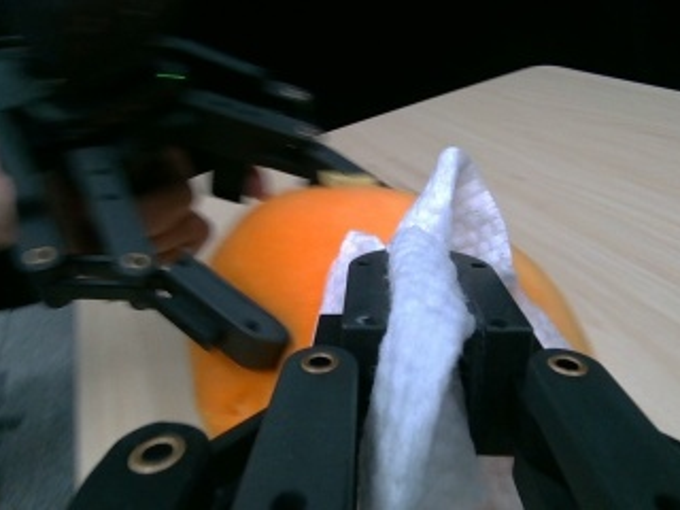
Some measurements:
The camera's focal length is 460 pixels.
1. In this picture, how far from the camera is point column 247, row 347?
12.1 cm.
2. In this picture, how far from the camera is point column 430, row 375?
7.1 cm.
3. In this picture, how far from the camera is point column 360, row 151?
47.0 cm.
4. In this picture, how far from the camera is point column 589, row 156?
38.5 cm.
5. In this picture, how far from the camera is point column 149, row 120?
16.8 cm.
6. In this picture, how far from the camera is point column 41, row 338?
140.7 cm.
